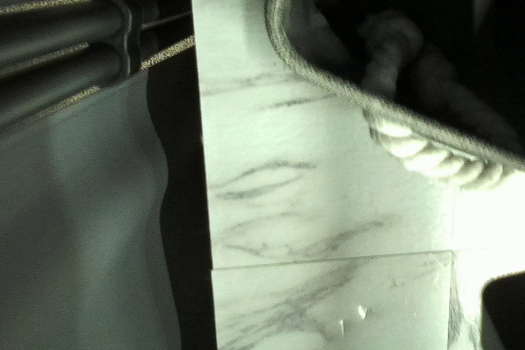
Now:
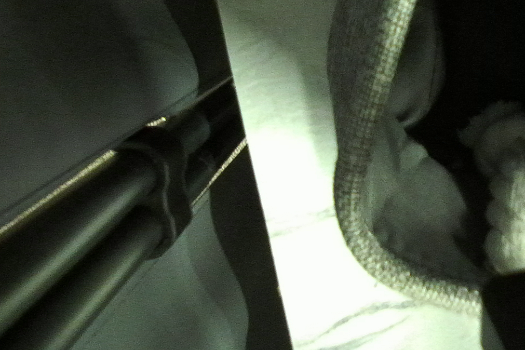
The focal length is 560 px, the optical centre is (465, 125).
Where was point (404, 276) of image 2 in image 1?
[302, 66]
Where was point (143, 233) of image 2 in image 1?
[102, 62]
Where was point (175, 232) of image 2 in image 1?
[129, 71]
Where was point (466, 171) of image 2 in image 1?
[357, 51]
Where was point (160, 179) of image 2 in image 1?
[123, 26]
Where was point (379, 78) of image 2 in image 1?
out of view
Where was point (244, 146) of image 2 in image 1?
[187, 26]
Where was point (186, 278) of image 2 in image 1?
[125, 121]
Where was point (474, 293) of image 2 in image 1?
[346, 87]
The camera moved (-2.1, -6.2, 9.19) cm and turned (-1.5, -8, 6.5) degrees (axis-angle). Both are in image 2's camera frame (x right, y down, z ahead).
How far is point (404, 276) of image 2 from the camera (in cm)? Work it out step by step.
In image 1: (302, 66)
Lens distortion: small
Without the rotation = (302, 66) rotated by (1.5, 8, -6.5) degrees = (377, 67)
Disparity in y = 67 - 276 = -209 px
Pixels from centre = 67 - 125 = -58 px
Depth = (focal length * move down - pixels from centre * move ahead) / disparity = (560 * (-6.2) - (-58) * 9.19) / (-209) = (-3472 - (-533.02)) / (-209) = -2938.98 / (-209) = 14.1 cm
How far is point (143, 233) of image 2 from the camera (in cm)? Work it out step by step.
In image 1: (102, 62)
Lens distortion: small
Without the rotation = (102, 62) rotated by (1.5, 8, -6.5) degrees = (199, 87)
Disparity in y = 87 - 233 = -146 px
Pixels from centre = 87 - 125 = -38 px
Depth = (focal length * move down - pixels from centre * move ahead) / disparity = (560 * (-6.2) - (-38) * 9.19) / (-146) = (-3472 - (-349.22)) / (-146) = -3122.78 / (-146) = 21.4 cm
